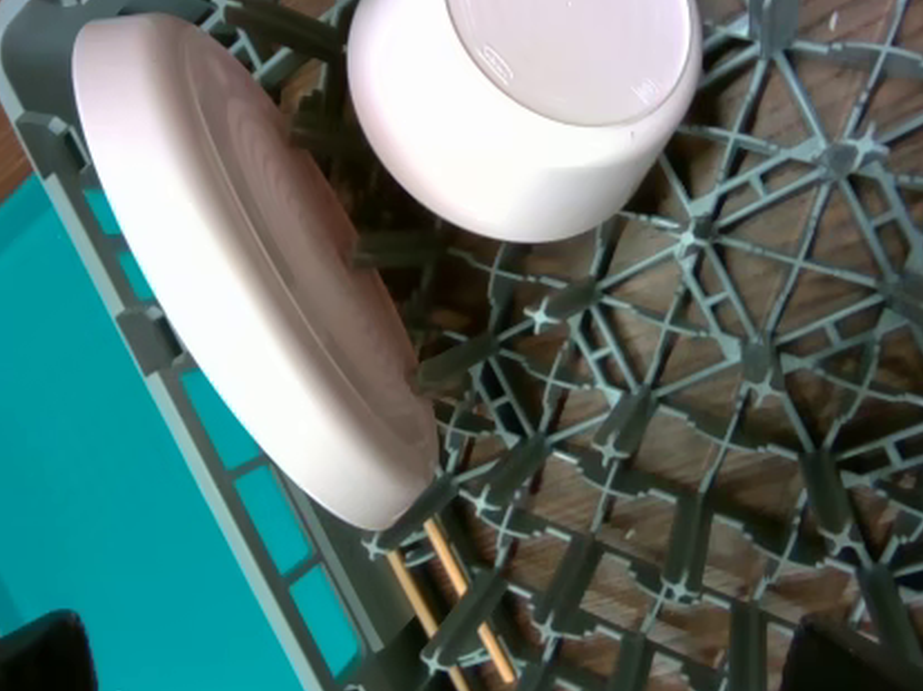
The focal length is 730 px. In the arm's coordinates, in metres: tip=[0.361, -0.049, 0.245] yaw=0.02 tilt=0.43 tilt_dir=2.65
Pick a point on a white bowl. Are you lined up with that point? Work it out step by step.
White bowl: pixel (522, 85)
Going straight down, the gripper lands at: (643, 352)
Offset right in the image ≈ -0.027 m
Offset up in the image ≈ 0.093 m
Image right, in the arm's axes = (cos(yaw), sin(yaw)) = (cos(0.02), sin(0.02)) = (1.000, 0.020)
Image up, in the arm's axes = (-sin(yaw), cos(yaw)) = (-0.020, 1.000)
Move = offset right · image right + offset up · image up = -0.027 · (1.000, 0.020) + 0.093 · (-0.020, 1.000) = (-0.029, 0.092) m
Target = tip + move = (0.361, -0.049) + (-0.029, 0.092) = (0.332, 0.043) m
Distance to move = √((-0.029)² + 0.092²) = 0.096 m
Lined up (within 0.02 m)? 0.096 ≥ 0.02, so no
